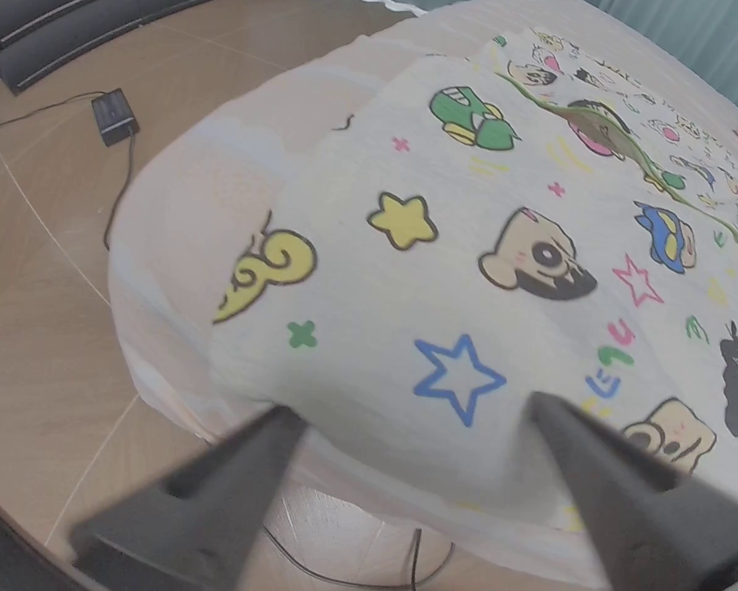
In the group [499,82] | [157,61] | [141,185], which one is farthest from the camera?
[157,61]

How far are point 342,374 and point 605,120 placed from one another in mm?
203

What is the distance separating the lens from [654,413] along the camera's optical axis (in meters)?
0.078

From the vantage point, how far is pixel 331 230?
0.096 metres

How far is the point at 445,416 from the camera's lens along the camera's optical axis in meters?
0.081

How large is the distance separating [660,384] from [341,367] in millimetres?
105

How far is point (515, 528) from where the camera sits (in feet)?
0.290

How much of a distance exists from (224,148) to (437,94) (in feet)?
0.339

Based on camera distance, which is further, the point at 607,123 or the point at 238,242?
the point at 607,123

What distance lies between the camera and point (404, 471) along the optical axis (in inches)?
3.54

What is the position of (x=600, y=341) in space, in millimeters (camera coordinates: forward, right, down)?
(86, 72, 17)

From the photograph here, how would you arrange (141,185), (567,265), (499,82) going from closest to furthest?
(567,265) < (141,185) < (499,82)

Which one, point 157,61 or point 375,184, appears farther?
point 157,61

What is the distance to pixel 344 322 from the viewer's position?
8.7cm

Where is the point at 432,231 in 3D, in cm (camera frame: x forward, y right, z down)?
(9.8, 2.0, -2.0)

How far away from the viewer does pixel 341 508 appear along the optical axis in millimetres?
433

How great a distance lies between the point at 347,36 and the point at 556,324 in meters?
1.445

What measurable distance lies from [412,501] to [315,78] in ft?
0.652

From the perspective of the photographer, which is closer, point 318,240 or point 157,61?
point 318,240

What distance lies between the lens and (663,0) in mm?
627

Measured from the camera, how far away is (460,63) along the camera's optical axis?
152 mm

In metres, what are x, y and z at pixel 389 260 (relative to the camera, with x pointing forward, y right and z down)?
(0.093, 0.006, -0.010)

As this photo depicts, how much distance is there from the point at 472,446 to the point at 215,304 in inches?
3.41
